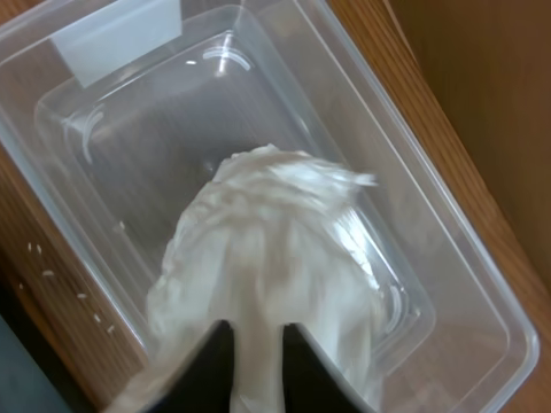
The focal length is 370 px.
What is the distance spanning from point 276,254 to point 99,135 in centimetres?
20.9

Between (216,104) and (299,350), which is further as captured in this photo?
(216,104)

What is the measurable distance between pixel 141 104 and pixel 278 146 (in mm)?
112

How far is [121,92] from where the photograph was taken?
274 millimetres

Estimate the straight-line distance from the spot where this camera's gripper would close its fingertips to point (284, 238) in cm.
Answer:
4.2

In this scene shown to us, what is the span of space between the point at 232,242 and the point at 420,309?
0.791 feet

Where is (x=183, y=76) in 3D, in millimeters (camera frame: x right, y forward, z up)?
(-73, 290, 102)

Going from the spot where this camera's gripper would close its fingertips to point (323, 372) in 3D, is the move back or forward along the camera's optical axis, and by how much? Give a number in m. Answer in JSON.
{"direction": "back", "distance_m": 0.028}

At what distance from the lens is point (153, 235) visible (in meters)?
0.278

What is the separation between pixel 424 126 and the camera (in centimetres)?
34.9

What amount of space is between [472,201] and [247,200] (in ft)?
0.947

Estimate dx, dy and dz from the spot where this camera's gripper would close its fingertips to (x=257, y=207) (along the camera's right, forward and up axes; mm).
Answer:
(-2, 43, 34)

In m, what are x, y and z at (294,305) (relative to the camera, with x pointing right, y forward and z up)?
(0.006, 0.117, -0.031)

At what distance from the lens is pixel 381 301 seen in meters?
0.314

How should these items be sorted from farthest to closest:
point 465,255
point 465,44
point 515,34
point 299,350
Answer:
point 465,44 > point 515,34 > point 465,255 > point 299,350

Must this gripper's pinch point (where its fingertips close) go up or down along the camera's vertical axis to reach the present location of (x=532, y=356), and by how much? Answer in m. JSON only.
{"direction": "down", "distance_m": 0.055}

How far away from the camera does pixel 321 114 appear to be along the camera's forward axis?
0.974ft

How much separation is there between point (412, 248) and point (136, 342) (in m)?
0.220

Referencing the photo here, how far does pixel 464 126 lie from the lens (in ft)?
1.150

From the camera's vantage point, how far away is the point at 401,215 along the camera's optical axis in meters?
0.278

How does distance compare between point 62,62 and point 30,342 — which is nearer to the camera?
point 62,62

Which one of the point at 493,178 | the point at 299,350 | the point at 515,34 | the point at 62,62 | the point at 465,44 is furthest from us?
the point at 493,178

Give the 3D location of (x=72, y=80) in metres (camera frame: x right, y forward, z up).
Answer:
(-0.132, 0.236, 0.082)

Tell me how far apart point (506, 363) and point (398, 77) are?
24.6 centimetres

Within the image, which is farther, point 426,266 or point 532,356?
point 426,266

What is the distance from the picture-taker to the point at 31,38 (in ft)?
0.612

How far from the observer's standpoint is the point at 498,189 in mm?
354
